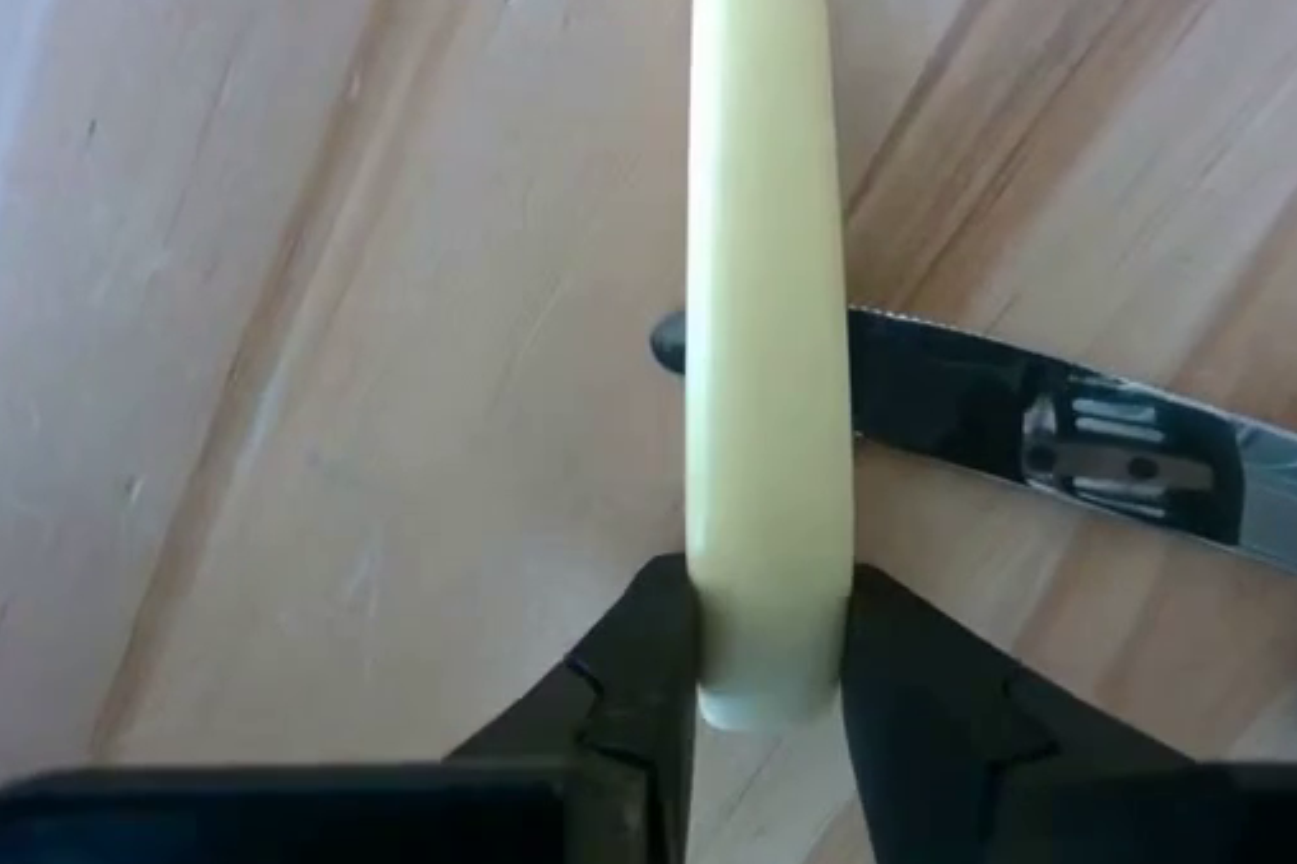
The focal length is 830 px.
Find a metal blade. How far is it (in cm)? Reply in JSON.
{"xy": [1074, 432], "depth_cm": 8.7}
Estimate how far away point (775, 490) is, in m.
0.09
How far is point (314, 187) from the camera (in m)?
0.09
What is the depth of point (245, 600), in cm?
10.6
